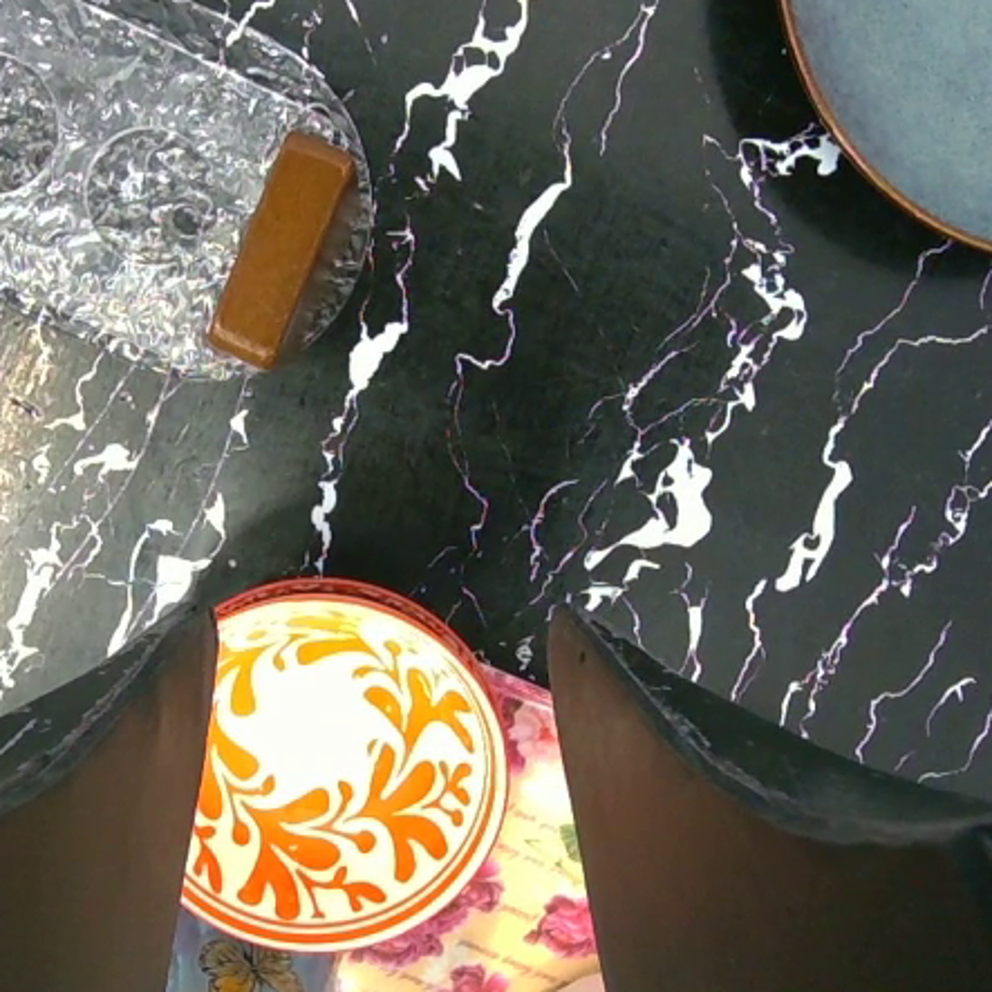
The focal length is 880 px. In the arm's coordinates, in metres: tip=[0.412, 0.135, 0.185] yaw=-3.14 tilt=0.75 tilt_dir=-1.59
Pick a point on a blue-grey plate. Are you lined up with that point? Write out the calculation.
Blue-grey plate: at (952, 77)
Spot straight below the gripper: (384, 507)
Error right in the image ≈ 0.190 m
Error up in the image ≈ 0.145 m
Image right, in the arm's axes = (cos(yaw), sin(yaw)) = (cos(-3.14), sin(-3.14)) = (-1.000, -0.002)
Image up, in the arm's axes = (-sin(yaw), cos(yaw)) = (0.002, -1.000)
Move = error right × image right + error up × image up = 0.190 × (-1.000, -0.002) + 0.145 × (0.002, -1.000) = (-0.190, -0.145) m
Target = tip + move = (0.412, 0.135) + (-0.190, -0.145) = (0.222, -0.010) m
Length of the move = √((-0.190)² + (-0.145)²) = 0.239 m
Lined up (within 0.02 m)? 0.239 ≥ 0.02, so no
